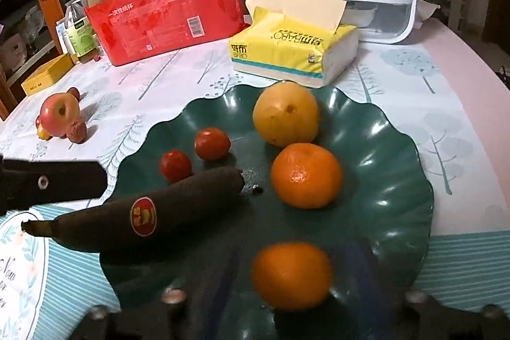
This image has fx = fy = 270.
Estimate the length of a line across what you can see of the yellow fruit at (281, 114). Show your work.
Actual span ≈ 5.5 cm
Edge pixels: (252, 120), (319, 107)
Apparent span = √((319 - 252)² + (120 - 107)²) = 68 px
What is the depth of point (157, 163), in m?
0.22
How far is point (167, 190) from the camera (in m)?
0.17
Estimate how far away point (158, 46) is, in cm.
42.0
